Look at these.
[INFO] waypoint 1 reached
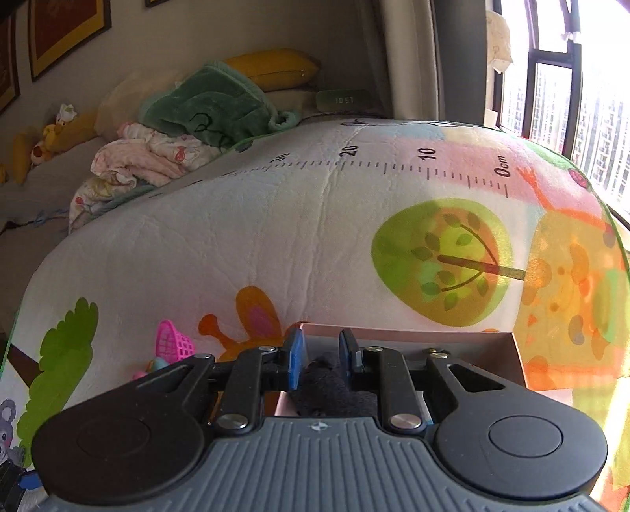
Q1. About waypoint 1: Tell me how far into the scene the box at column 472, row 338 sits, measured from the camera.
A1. 22.6 cm

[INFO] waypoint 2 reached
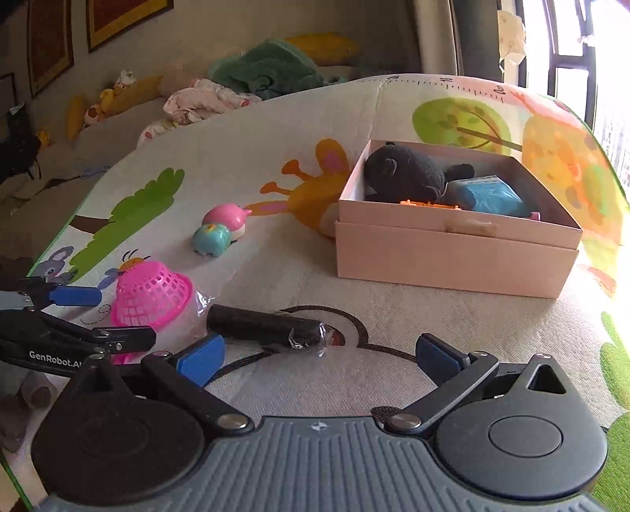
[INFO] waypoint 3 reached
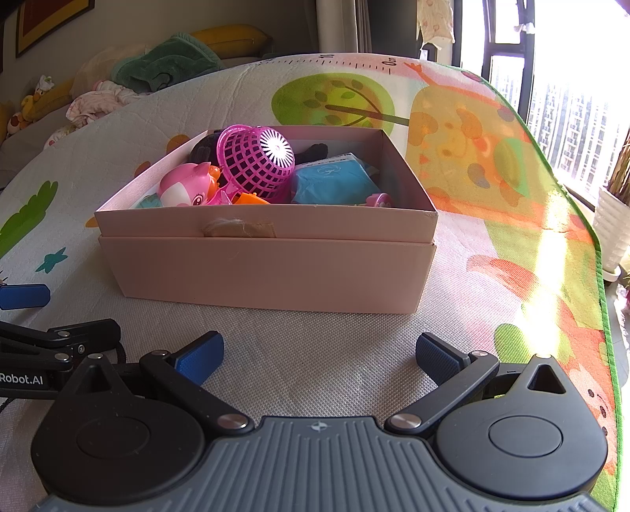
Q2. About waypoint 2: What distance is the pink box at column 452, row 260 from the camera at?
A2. 20.1 cm

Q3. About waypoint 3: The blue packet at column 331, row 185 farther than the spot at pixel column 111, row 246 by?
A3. 6.0 cm

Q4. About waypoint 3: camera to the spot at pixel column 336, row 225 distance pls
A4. 13.6 cm

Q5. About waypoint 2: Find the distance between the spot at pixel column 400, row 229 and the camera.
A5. 19.8 cm

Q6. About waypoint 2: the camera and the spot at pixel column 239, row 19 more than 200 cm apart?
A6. No

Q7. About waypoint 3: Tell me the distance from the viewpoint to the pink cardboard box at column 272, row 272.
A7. 15.3 cm

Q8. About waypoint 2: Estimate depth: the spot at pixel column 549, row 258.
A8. 17.4 cm

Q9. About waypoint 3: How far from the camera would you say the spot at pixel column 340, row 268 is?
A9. 15.0 cm

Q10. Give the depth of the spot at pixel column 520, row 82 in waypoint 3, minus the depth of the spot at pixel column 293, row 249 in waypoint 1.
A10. 133.1 cm

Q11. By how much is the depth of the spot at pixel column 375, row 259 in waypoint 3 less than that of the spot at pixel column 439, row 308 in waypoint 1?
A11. 14.5 cm

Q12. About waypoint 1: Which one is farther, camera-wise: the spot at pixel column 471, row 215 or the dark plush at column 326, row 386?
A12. The spot at pixel column 471, row 215

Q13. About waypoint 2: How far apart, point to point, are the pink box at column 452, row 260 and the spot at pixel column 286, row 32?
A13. 124.8 cm

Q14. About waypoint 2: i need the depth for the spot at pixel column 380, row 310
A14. 20.8 cm

